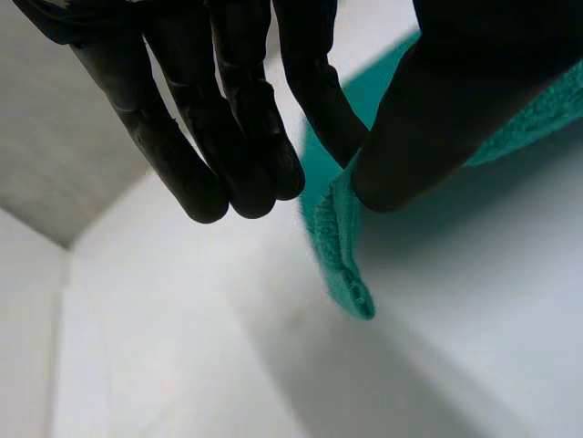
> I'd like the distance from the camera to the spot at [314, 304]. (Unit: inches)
12.6in
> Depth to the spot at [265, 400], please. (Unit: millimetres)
285mm
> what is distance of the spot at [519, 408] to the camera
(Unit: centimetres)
20.0cm
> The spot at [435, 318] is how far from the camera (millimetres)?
256mm
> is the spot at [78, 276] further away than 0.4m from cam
yes
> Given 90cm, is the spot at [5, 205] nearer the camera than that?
yes
